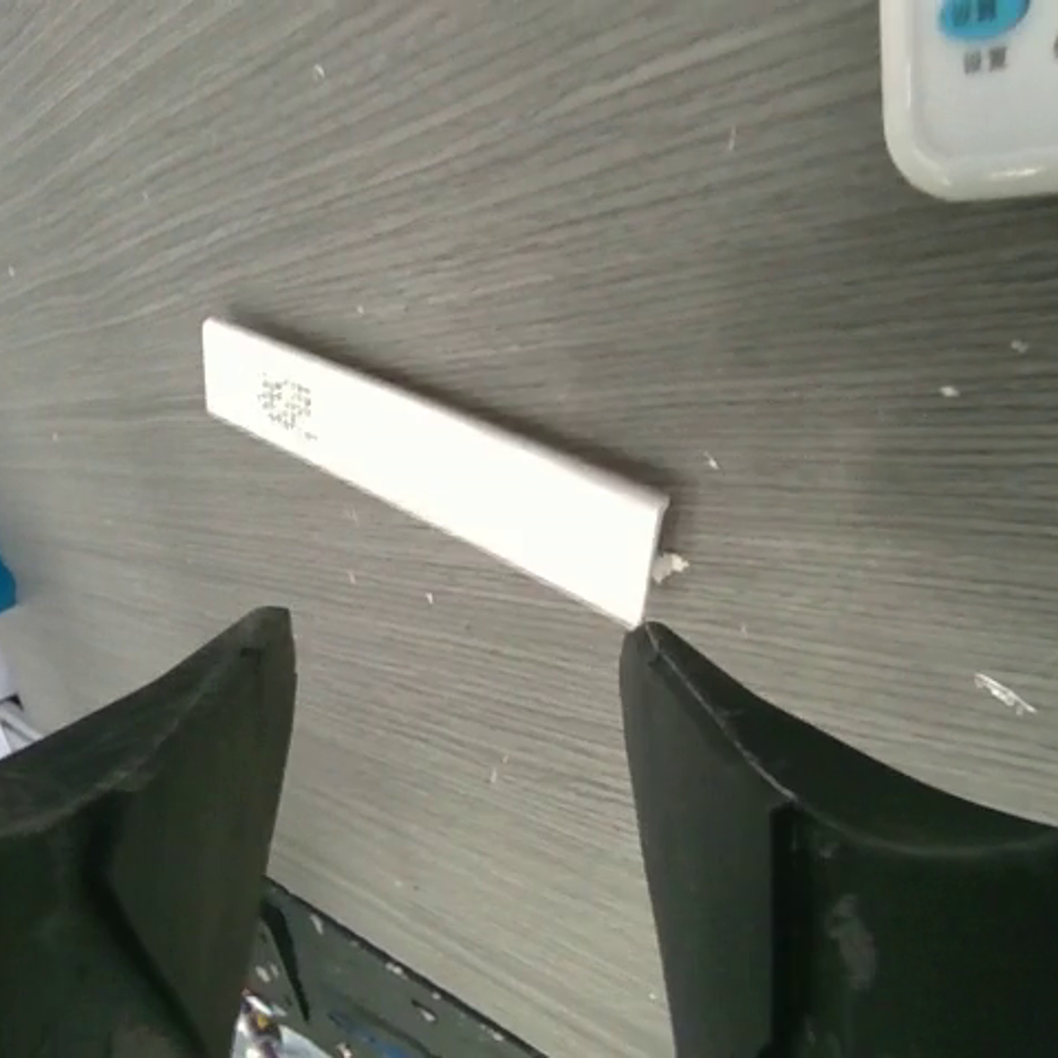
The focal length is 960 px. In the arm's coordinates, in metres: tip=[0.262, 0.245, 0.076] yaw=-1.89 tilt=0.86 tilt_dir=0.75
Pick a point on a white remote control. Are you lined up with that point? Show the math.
White remote control: at (1050, 93)
Spot straight below the gripper: (684, 512)
Gap right in the image ~ 0.053 m
Gap up in the image ~ 0.080 m
Image right, in the arm's axes = (cos(yaw), sin(yaw)) = (cos(-1.89), sin(-1.89)) = (-0.314, -0.949)
Image up, in the arm's axes = (-sin(yaw), cos(yaw)) = (0.949, -0.314)
Move = gap right * image right + gap up * image up = 0.053 * (-0.314, -0.949) + 0.080 * (0.949, -0.314) = (0.059, -0.075) m
Target = tip + move = (0.262, 0.245) + (0.059, -0.075) = (0.321, 0.170) m
Distance to move = sqrt(0.059**2 + (-0.075)**2) = 0.095 m
Lined up (within 0.02 m)? 0.095 >= 0.02, so no
